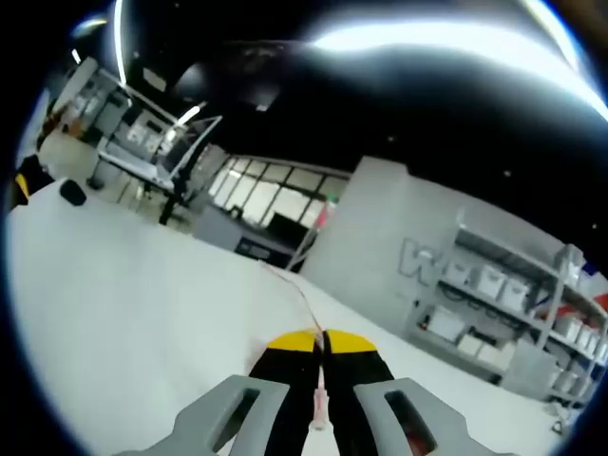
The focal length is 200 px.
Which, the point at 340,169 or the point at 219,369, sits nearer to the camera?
the point at 219,369

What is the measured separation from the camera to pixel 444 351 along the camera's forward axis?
1664 mm

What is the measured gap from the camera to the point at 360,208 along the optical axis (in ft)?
9.23

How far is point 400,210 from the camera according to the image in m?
2.60

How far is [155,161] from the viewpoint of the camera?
3.64 meters

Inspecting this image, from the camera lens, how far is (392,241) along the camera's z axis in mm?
2542

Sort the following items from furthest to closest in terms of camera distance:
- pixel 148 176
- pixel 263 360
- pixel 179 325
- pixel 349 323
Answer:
pixel 349 323 → pixel 148 176 → pixel 179 325 → pixel 263 360

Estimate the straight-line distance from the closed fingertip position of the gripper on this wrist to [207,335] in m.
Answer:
0.21

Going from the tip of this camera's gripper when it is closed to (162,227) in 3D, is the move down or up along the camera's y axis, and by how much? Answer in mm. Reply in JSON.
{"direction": "up", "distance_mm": 84}

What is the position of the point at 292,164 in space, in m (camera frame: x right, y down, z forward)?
(-0.574, -1.670, 4.464)

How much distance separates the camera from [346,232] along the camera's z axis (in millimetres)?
2801

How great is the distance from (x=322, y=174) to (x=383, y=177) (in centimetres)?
162.5

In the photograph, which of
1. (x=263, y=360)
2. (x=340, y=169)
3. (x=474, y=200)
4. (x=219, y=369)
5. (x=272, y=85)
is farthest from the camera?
(x=340, y=169)

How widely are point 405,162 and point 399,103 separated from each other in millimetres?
1021

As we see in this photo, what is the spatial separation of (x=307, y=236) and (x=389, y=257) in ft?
3.81

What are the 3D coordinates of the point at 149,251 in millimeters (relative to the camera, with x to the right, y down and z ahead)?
(-363, 32, 324)

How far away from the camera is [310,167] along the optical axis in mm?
4238

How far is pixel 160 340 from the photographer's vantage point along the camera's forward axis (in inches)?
6.17

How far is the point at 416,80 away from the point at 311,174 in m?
3.06

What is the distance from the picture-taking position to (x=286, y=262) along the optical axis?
2800mm

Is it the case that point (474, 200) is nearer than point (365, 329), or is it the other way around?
point (365, 329)

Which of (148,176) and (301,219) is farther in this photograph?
(301,219)

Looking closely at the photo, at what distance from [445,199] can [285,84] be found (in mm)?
2687

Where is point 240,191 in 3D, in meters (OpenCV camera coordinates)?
(-1.989, -1.179, 4.920)

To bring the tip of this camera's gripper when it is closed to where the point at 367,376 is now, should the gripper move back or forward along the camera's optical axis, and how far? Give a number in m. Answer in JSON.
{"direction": "back", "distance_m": 0.065}

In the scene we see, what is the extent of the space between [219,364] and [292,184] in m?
4.38

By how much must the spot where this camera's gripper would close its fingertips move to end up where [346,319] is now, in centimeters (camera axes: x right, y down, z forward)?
(10.0, 26.0, 58.4)
